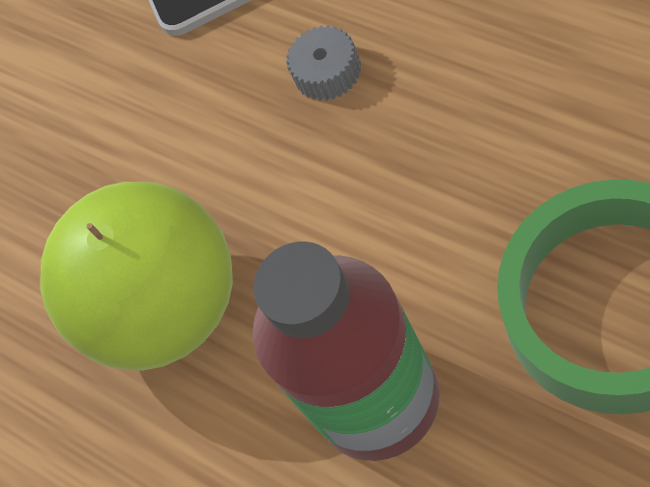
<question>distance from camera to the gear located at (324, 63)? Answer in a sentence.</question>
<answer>In camera coordinates, the gear located at (324, 63) has a depth of 54.7 cm.</answer>
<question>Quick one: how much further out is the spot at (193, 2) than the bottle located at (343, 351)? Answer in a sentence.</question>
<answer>Along the optical axis, the spot at (193, 2) is offset behind the bottle located at (343, 351) by 20.7 cm.</answer>
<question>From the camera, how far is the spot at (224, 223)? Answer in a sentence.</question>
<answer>In this image, the depth of the spot at (224, 223) is roughly 54.0 cm.</answer>
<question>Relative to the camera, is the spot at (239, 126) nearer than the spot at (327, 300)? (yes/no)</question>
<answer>no</answer>
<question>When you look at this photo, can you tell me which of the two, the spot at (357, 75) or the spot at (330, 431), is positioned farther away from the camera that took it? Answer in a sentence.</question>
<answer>Of the pair the spot at (357, 75) and the spot at (330, 431), the one farther out is the spot at (357, 75).</answer>
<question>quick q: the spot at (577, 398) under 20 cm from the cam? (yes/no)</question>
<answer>no</answer>
